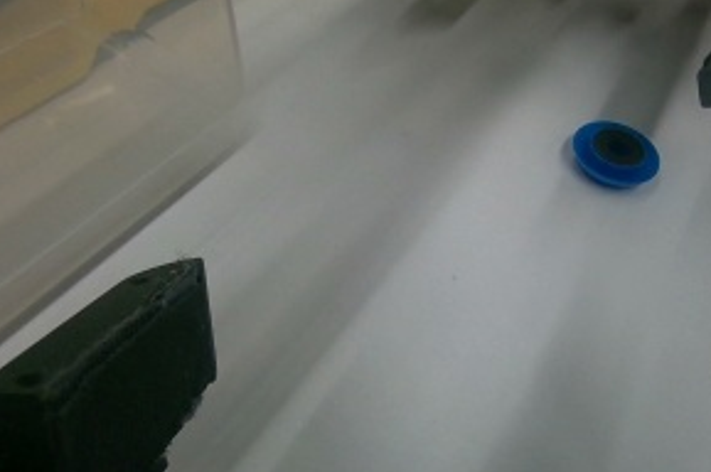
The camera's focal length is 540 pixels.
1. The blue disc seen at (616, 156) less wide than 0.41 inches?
no
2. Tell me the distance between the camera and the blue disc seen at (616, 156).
6.9 inches
